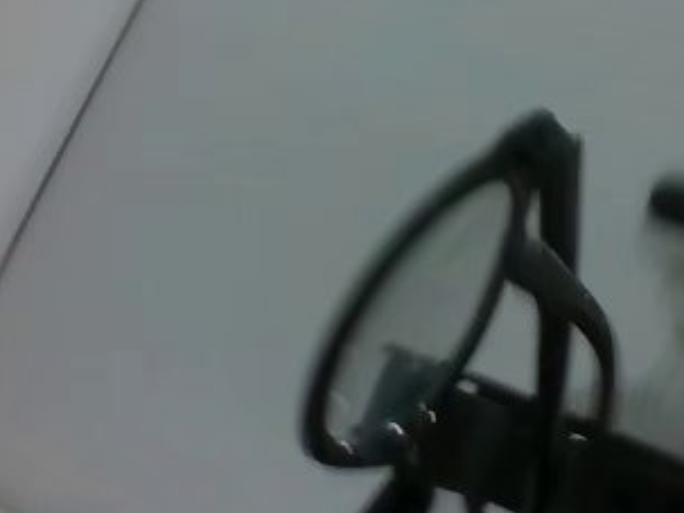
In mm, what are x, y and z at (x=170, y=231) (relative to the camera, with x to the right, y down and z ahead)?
(-108, -16, 872)

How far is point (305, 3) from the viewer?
2.844 ft

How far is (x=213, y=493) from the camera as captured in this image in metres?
0.86

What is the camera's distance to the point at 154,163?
876mm

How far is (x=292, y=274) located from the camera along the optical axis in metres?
0.86

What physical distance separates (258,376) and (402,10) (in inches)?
9.65

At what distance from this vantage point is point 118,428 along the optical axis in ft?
2.85

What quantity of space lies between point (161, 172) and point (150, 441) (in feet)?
0.55

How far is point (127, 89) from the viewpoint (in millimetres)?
882

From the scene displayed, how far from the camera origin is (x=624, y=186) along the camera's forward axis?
2.712ft

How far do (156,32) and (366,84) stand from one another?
140 millimetres

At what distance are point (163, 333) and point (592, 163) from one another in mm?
286

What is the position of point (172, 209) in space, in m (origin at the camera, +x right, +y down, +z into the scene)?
(-0.106, -0.030, 0.872)

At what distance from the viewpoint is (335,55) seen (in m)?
0.86

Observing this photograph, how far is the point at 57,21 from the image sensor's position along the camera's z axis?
0.81 metres

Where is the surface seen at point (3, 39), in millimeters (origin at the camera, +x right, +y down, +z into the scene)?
(-183, -118, 762)

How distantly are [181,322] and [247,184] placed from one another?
95 mm

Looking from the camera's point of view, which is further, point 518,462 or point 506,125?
point 506,125

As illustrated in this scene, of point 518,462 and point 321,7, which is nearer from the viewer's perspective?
point 518,462
